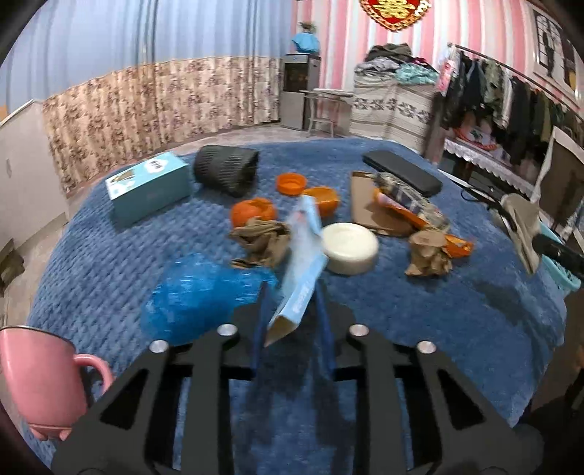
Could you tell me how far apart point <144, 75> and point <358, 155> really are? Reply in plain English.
Estimated: 213.4 centimeters.

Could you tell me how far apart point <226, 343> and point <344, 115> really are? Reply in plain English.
Estimated: 273.3 centimeters.

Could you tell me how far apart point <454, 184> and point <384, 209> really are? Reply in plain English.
Estimated: 24.9 centimeters.

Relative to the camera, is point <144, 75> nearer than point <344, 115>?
Yes

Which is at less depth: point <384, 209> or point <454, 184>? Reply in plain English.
Point <384, 209>, I think.

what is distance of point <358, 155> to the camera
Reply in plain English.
Roughly 41.1 centimeters.

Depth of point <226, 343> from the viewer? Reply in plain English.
Looks like 6.8 centimeters.

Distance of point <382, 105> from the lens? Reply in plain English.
The depth is 171.2 centimeters.

